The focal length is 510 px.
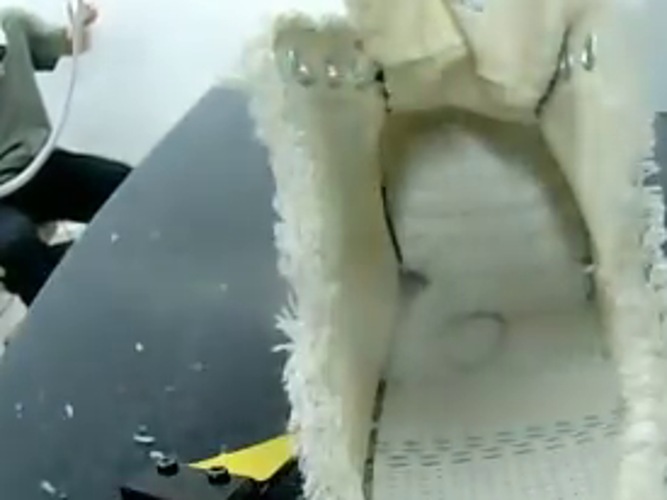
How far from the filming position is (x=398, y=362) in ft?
0.45

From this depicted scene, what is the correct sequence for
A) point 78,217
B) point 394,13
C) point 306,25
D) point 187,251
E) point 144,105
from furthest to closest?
1. point 144,105
2. point 78,217
3. point 187,251
4. point 394,13
5. point 306,25

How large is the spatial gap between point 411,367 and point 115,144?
5.972 ft

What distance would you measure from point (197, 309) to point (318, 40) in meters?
0.11

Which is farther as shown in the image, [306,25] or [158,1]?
[158,1]

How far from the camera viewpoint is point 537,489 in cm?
9.3

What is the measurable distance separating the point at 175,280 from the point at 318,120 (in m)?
0.12

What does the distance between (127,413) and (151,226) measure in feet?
0.43

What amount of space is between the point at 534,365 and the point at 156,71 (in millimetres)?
1691

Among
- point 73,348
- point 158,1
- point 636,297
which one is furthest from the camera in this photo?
point 158,1

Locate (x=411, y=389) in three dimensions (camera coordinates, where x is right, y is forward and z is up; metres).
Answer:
(0.019, 0.128, -0.036)

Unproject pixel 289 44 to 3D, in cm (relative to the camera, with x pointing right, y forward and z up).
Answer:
(-1.3, 12.1, 5.0)

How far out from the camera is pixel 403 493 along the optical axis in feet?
0.33

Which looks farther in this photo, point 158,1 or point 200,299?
point 158,1

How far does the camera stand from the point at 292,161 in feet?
0.35

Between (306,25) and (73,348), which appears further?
(73,348)

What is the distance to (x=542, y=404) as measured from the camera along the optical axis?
0.11 m

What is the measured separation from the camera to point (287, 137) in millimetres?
107

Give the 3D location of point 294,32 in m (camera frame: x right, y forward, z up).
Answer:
(-0.013, 0.124, 0.054)

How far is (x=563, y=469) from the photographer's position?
0.312 feet

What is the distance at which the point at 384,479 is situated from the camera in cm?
10.6

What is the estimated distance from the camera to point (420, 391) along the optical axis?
0.13 meters

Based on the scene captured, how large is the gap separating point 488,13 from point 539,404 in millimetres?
115
